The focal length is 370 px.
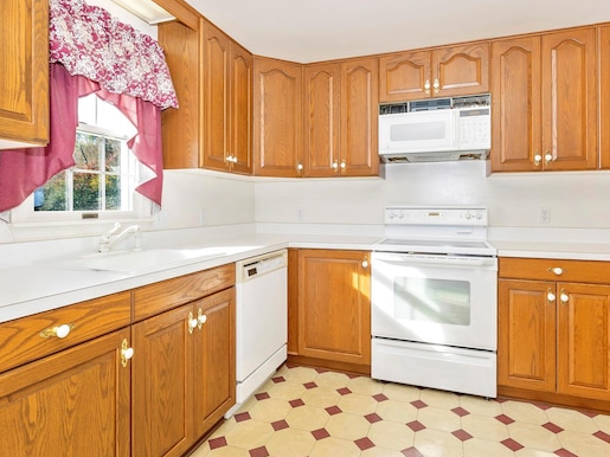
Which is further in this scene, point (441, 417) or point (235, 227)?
point (235, 227)

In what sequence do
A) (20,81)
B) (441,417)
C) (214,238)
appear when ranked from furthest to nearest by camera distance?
(214,238) > (441,417) > (20,81)

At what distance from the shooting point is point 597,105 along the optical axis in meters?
2.17

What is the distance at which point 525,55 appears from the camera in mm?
2290

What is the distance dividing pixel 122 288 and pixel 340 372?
70.4 inches

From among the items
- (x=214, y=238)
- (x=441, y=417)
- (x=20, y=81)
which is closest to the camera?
(x=20, y=81)

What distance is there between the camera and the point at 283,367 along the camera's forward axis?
8.99 feet

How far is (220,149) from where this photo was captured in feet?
7.71

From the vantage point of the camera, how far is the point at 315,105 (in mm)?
2817

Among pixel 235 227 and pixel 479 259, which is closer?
pixel 479 259

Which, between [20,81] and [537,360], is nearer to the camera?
[20,81]

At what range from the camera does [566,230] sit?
8.19 ft

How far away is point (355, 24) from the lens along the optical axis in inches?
85.9

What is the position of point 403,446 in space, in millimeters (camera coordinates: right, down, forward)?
(482, 1060, 1838)

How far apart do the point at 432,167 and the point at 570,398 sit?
5.54 feet

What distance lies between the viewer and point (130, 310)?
1.38 m

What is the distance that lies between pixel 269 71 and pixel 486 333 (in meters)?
2.31

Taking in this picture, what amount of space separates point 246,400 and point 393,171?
75.8 inches

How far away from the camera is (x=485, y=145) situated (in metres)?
2.32

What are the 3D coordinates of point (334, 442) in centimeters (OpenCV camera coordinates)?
(15, 106, 189)

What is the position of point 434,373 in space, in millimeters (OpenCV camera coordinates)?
(803, 894, 2310)

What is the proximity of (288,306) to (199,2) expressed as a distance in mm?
1961

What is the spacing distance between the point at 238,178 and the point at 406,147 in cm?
132
